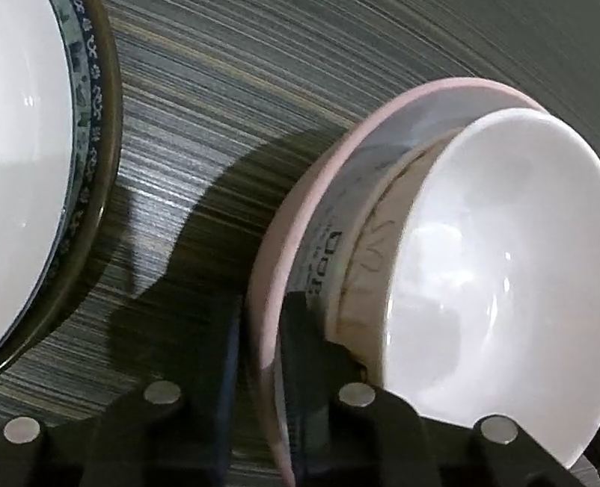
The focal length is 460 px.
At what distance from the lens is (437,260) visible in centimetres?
19.0

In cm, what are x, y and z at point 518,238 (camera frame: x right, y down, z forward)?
(9.7, 0.0, 18.7)

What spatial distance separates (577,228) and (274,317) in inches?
5.17

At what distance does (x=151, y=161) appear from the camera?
145 mm

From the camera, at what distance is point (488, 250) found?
0.633 feet

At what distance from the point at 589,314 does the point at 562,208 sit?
5.0 centimetres

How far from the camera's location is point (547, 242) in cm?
17.8

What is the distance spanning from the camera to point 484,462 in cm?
7.1

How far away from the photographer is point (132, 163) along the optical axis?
14.3 cm

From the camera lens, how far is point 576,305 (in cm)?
17.3

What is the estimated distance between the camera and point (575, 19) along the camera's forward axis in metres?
0.250

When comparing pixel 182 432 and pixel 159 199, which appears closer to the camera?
pixel 182 432

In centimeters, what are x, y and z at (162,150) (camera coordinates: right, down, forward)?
(-4.6, -3.1, 14.7)

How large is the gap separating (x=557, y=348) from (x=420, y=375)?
0.065 meters

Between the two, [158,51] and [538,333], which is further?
[538,333]

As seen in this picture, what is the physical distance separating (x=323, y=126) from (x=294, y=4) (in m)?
0.051

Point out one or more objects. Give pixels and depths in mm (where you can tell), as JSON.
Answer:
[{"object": "blue-patterned plate", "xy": [80, 84]}, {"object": "pink bowl", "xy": [271, 301], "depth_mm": 115}, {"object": "white bowl", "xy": [503, 271], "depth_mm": 196}]

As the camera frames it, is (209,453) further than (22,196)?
No
